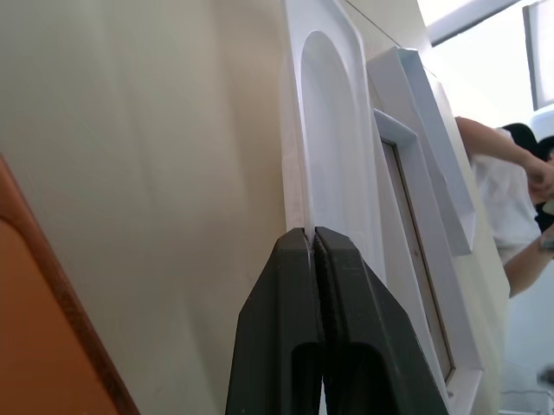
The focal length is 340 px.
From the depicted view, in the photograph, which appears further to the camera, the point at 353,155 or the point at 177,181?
the point at 353,155

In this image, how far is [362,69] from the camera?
185mm

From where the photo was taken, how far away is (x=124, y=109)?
9.9cm

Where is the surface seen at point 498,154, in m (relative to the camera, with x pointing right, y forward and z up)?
(0.602, 0.928, 0.148)

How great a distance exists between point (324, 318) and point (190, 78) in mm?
99

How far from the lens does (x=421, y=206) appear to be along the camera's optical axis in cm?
29.7

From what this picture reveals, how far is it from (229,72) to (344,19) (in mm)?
78

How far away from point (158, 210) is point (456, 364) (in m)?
0.296

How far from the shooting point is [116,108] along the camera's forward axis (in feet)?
0.320

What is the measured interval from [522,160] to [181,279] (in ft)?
3.562

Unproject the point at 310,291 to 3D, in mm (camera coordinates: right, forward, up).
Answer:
(6, 66, -16)

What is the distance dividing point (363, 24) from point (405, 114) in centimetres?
9.5

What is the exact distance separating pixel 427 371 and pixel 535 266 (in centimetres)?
107.2

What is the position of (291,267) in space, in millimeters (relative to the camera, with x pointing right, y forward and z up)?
(3, 72, -13)

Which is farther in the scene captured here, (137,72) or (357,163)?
(357,163)

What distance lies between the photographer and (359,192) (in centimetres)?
16.9

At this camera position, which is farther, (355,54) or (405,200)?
(405,200)

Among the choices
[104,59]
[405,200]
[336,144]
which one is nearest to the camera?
[104,59]

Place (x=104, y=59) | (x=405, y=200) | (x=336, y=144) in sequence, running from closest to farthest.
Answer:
(x=104, y=59) → (x=336, y=144) → (x=405, y=200)

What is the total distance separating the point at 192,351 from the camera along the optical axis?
9.5 cm

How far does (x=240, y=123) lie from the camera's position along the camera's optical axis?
13.8cm

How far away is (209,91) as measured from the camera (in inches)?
5.10

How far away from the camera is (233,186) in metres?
0.125
